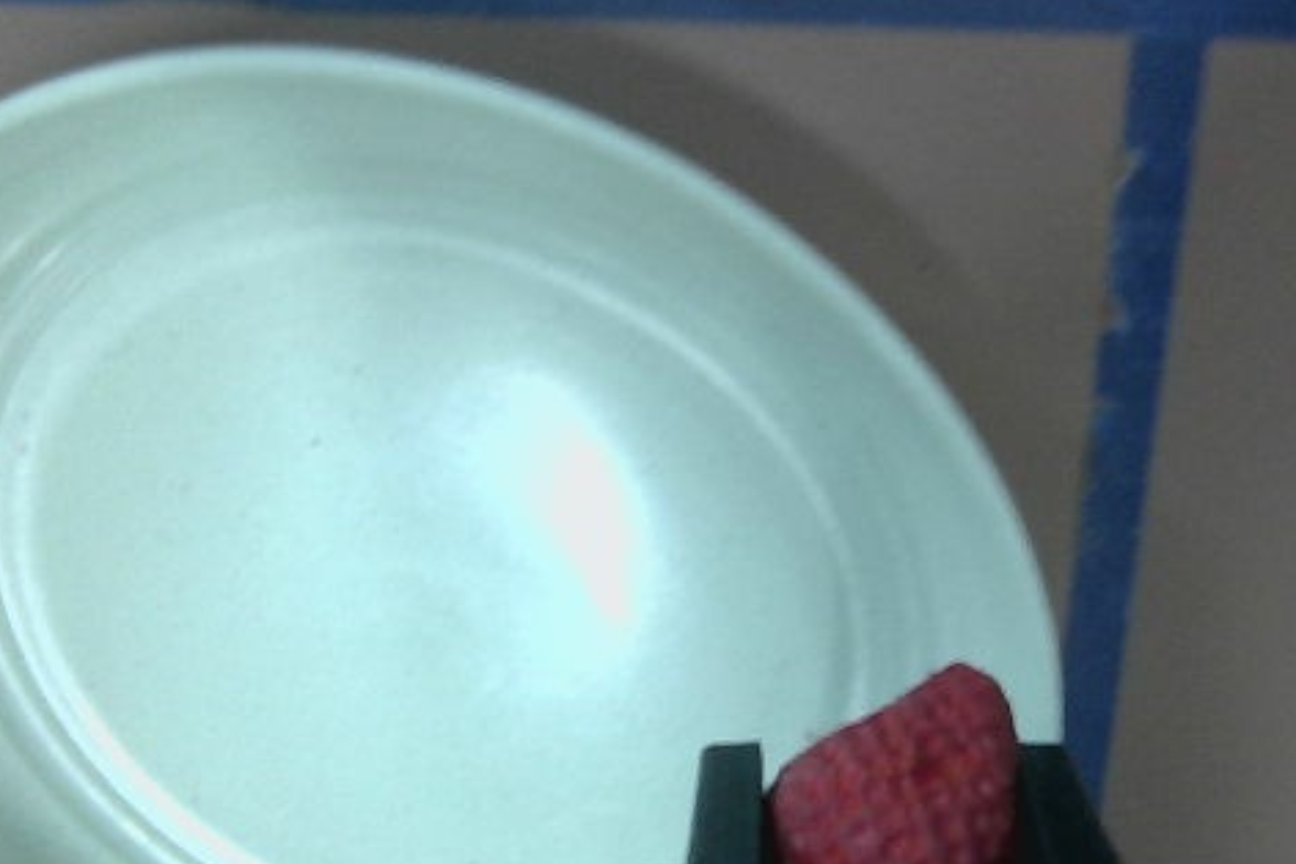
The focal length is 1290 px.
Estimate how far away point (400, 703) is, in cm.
22.0
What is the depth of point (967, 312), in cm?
18.5
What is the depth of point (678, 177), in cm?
15.8
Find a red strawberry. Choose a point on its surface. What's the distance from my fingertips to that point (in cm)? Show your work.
Where the fingertips would meet: pixel (888, 825), depth: about 15.9 cm
Red strawberry: pixel (892, 818), depth: about 13.4 cm
Forward = object depth - fingertip depth = 13.4 - 15.9 = -2.5 cm
Right of the fingertips: about -0.1 cm
Down from the fingertips: about -0.7 cm
Straight-line distance = sqrt(forward^2 + right^2 + down^2) = sqrt((-2.5)^2 + (-0.1)^2 + (-0.7)^2) = 2.6 cm
